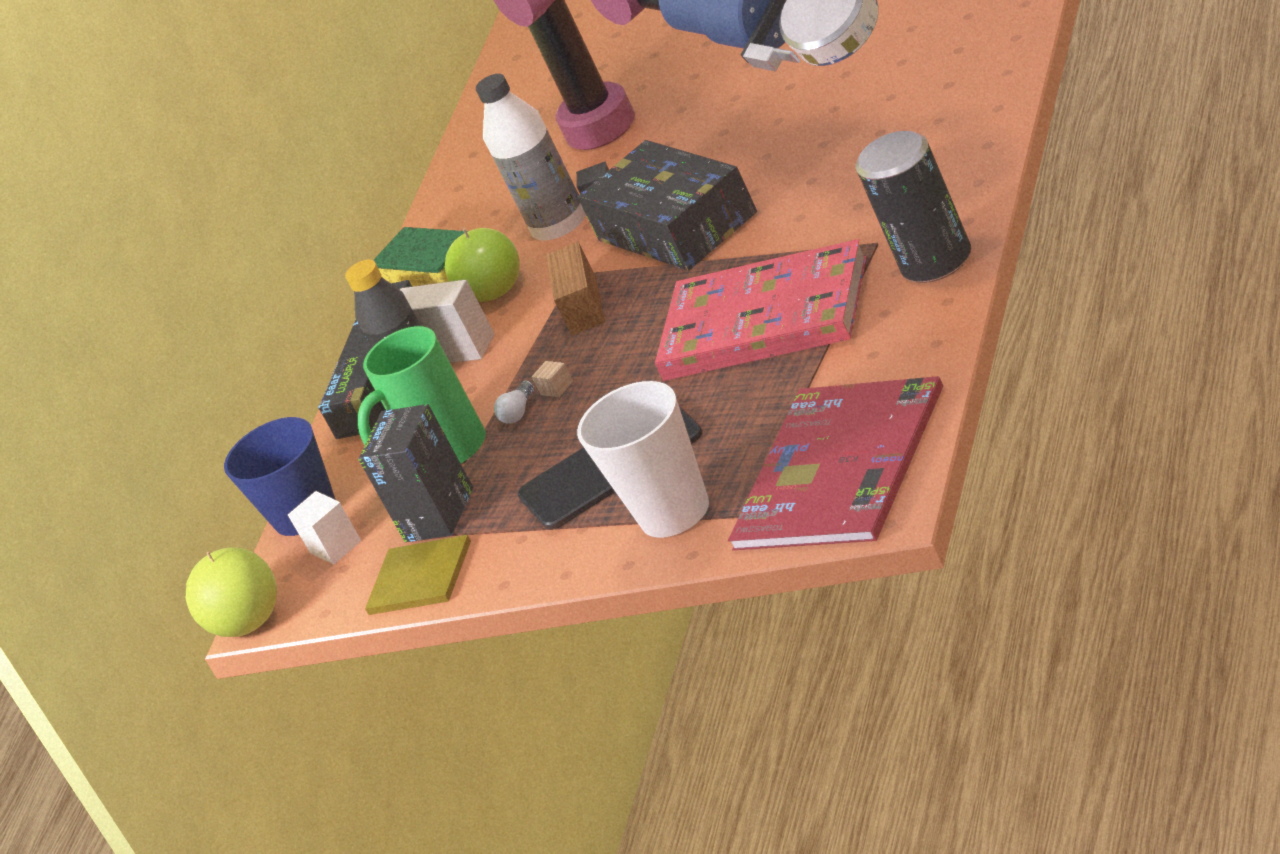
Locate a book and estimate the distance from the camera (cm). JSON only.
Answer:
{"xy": [761, 310], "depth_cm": 317.4}

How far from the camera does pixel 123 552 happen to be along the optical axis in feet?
11.061

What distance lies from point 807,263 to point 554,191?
0.332 m

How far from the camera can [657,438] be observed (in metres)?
2.934

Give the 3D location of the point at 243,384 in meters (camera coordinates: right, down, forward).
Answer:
(-0.397, -0.043, 3.620)

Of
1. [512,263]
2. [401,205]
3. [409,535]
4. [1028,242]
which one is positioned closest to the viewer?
[409,535]

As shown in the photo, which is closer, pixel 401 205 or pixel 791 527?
pixel 791 527

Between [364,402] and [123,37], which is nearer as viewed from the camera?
[364,402]

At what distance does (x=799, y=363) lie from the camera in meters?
3.124

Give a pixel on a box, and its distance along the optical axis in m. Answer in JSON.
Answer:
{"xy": [416, 473], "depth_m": 3.085}

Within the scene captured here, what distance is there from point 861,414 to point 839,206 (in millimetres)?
347

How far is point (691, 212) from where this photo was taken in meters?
3.297

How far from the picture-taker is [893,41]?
350.0 centimetres

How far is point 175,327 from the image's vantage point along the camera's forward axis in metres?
3.520

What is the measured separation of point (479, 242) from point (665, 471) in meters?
0.502

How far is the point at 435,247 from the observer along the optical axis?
11.357 ft

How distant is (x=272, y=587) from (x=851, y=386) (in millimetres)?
528

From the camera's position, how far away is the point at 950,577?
172.72 inches

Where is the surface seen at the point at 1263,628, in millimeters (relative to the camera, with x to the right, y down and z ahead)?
(706, 228, 4093)
